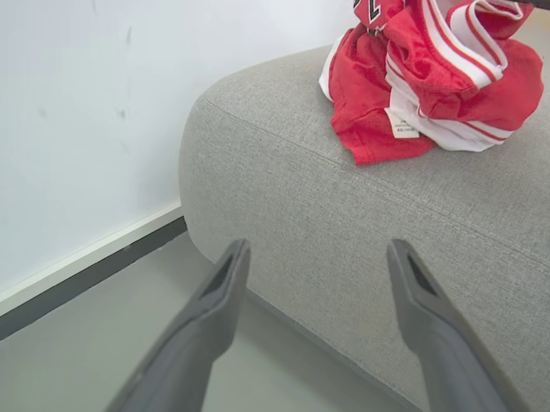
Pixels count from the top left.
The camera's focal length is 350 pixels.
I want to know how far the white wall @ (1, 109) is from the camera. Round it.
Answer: I'd estimate 40 centimetres.
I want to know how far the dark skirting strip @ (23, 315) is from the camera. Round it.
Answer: I'd estimate 51 centimetres.
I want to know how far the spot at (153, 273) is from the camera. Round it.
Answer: I'd estimate 61 centimetres.
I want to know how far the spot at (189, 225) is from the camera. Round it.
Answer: I'd estimate 49 centimetres.
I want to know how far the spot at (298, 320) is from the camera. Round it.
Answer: I'd estimate 42 centimetres.
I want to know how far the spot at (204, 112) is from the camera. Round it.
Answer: I'd estimate 42 centimetres.
